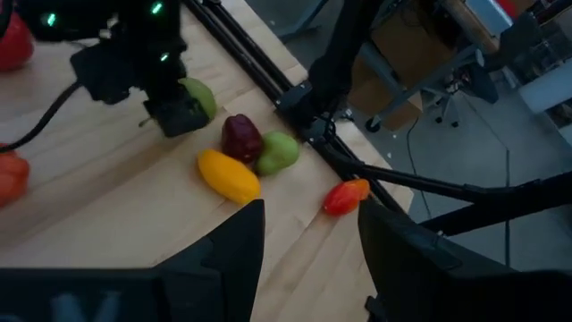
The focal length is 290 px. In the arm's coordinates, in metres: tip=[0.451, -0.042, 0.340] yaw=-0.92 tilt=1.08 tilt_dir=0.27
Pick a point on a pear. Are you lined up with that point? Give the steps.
Pear: at (281, 151)
Going straight down, the gripper lands at: (130, 315)
Error right in the picture ≈ 0.156 m
Error up in the picture ≈ 0.262 m
Picture right, in the arm's axes = (cos(yaw), sin(yaw)) = (cos(-0.92), sin(-0.92)) = (0.606, -0.796)
Picture up, in the arm's axes = (-sin(yaw), cos(yaw)) = (0.796, 0.606)
Move = error right · picture right + error up · picture up = 0.156 · (0.606, -0.796) + 0.262 · (0.796, 0.606) = (0.303, 0.035) m
Target = tip + move = (0.451, -0.042) + (0.303, 0.035) = (0.754, -0.007) m
Length of the move = √(0.303² + 0.035²) = 0.305 m
Lined up (within 0.02 m)? 0.305 ≥ 0.02, so no
